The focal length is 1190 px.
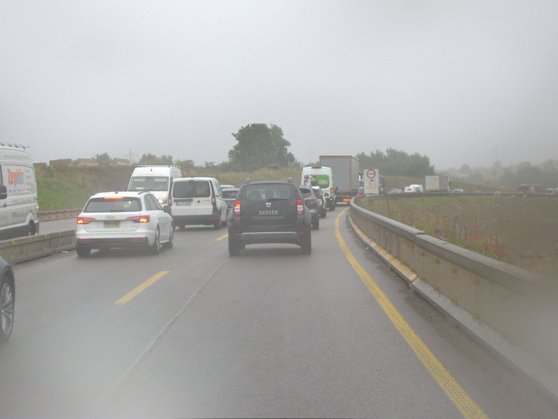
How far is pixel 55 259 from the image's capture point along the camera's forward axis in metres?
25.1

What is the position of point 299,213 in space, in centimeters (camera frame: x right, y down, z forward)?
(43, 8, 2500)

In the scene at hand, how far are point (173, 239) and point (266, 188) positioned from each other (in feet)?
10.6

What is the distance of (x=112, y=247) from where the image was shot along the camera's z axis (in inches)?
994

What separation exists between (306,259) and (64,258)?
5089 millimetres

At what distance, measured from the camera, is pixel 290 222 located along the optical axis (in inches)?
984

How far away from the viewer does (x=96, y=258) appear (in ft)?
82.5

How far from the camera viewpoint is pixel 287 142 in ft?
102

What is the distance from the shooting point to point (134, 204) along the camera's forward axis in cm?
2530

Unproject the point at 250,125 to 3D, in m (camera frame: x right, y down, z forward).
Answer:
(-0.59, -1.75, 24.98)

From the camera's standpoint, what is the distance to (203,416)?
8007 millimetres

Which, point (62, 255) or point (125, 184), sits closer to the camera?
point (125, 184)

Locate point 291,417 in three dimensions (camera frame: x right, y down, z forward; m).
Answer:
(0.08, 1.37, 7.93)

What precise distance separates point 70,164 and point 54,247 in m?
2.25

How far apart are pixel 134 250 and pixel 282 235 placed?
313 cm

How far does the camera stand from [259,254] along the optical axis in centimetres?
2514

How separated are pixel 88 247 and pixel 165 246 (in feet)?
5.63

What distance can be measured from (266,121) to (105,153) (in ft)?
11.3

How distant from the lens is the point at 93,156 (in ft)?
81.9

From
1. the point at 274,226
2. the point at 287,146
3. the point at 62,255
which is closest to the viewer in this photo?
the point at 274,226

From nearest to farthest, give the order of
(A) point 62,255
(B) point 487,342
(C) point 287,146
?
(B) point 487,342
(A) point 62,255
(C) point 287,146
